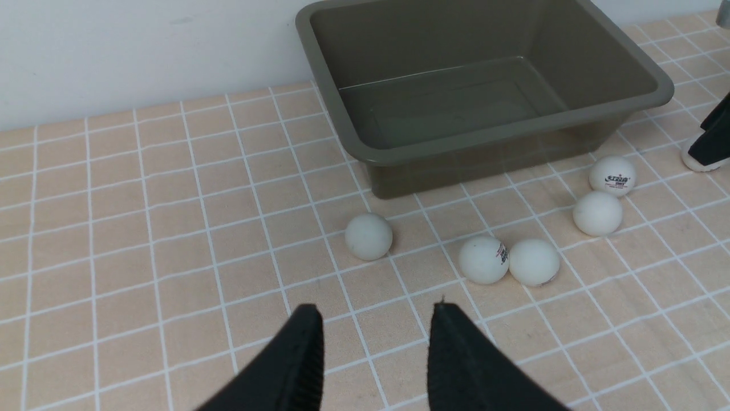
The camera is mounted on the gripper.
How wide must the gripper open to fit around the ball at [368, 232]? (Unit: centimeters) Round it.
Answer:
4 cm
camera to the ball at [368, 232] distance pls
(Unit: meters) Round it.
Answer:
0.42 m
